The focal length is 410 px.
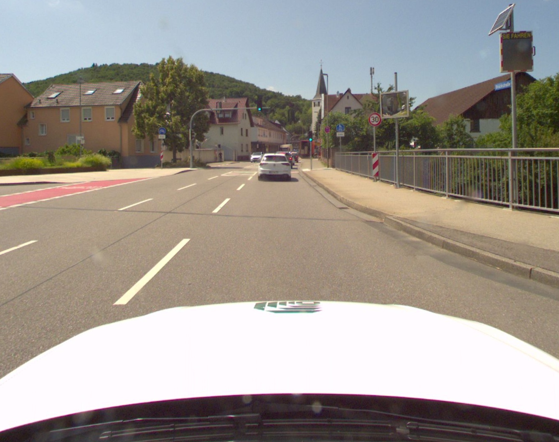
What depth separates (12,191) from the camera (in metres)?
15.9

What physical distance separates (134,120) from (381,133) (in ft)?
85.6

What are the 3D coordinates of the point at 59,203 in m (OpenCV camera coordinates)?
(-6.42, -0.53, 11.94)

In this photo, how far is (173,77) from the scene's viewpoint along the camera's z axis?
36.8 metres

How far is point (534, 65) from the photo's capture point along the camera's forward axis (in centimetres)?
790

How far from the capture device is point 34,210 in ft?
35.6

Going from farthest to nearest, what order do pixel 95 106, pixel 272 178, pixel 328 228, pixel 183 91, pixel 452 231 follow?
1. pixel 95 106
2. pixel 183 91
3. pixel 272 178
4. pixel 328 228
5. pixel 452 231

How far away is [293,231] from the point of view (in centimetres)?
766

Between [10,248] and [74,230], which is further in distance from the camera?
[74,230]

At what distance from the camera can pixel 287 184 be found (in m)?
19.0

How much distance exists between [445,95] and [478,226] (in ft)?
189

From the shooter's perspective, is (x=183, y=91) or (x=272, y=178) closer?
(x=272, y=178)

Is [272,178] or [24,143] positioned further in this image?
[24,143]

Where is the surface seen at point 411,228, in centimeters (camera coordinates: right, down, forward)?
(234, 11, 730)

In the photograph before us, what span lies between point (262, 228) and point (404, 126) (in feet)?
91.9

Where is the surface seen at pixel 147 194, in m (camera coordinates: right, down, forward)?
(-4.67, -0.95, 14.47)

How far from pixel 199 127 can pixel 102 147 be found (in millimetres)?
10787

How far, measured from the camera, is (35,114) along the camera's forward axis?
42.7 metres

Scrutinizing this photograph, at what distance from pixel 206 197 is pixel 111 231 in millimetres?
5734

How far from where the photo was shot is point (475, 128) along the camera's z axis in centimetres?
4224

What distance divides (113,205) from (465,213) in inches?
360

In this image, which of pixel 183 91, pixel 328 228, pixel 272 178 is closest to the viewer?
pixel 328 228

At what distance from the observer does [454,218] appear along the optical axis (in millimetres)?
7934
